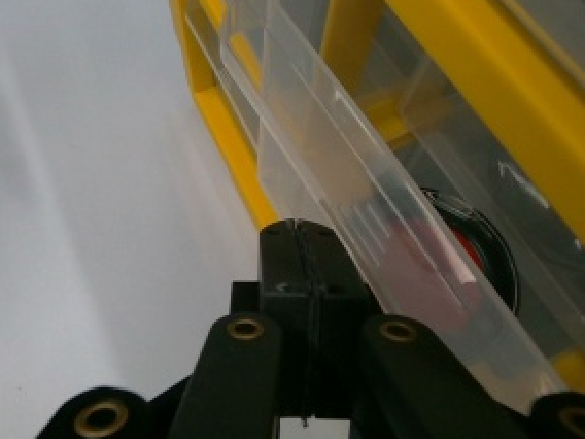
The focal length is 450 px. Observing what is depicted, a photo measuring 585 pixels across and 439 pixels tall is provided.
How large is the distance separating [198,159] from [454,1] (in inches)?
9.77

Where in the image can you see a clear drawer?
(330, 108)

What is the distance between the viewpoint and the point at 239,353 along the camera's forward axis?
6.8 cm

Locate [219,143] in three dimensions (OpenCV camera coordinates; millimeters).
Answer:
(-49, -51, 295)

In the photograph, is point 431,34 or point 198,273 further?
point 198,273

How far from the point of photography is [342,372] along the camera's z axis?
8.3 centimetres

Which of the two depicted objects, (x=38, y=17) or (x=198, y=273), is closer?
(x=198, y=273)

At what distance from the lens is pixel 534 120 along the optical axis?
0.252 ft

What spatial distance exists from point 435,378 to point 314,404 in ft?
0.090

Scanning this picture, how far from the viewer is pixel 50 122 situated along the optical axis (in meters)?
0.313

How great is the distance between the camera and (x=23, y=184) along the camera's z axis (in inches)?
11.49

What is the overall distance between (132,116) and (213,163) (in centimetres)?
7.3

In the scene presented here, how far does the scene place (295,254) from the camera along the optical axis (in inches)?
3.96

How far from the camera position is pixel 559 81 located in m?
0.077

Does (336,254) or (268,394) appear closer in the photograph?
(268,394)

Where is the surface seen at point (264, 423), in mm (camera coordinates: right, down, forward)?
(-3, 25, 55)

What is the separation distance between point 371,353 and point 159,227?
0.240 metres

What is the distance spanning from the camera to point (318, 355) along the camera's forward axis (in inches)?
3.25
